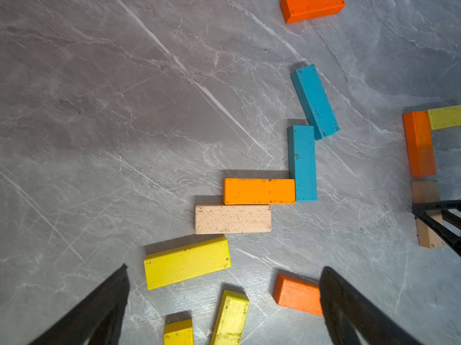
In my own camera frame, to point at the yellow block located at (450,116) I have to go up.
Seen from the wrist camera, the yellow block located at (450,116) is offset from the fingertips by 338 mm right.
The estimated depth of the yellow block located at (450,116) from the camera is 293 mm.
